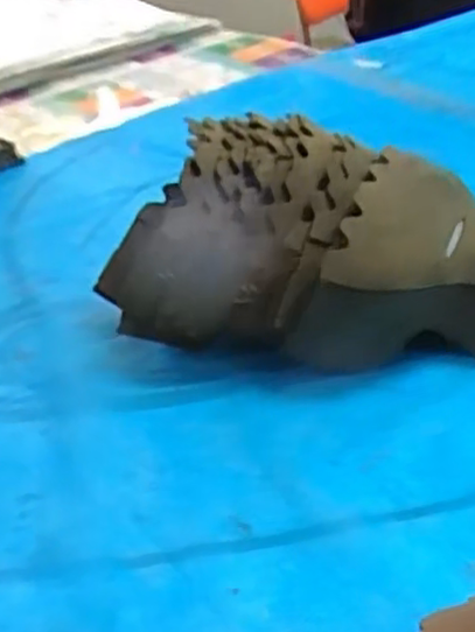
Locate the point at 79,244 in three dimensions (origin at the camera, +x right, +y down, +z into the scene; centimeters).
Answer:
(-15.2, -6.6, 78.1)

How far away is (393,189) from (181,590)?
0.963ft

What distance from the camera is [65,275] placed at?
71.7 cm

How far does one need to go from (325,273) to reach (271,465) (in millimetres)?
126

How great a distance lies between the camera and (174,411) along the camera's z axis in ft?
1.71

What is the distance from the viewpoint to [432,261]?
1.589 ft

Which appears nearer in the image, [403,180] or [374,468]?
[374,468]

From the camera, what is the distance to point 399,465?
428mm

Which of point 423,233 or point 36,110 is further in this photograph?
point 36,110

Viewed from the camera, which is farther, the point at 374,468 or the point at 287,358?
the point at 287,358

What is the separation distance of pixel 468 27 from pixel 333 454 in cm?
119.1

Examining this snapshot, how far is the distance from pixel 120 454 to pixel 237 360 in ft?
0.37

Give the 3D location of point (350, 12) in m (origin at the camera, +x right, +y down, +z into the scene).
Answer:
(0.341, -0.878, 2.367)

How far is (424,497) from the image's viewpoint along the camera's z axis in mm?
404

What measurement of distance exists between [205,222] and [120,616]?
279mm

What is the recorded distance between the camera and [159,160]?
0.93 metres

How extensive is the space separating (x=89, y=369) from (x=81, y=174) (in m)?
0.43

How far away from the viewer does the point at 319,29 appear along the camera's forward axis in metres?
2.70

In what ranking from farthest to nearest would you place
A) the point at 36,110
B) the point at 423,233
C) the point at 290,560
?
the point at 36,110
the point at 423,233
the point at 290,560

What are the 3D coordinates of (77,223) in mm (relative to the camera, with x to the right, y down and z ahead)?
(-163, -92, 830)

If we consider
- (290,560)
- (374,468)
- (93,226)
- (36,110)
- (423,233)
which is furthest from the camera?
(36,110)

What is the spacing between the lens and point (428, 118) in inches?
38.83

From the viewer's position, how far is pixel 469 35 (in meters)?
1.37
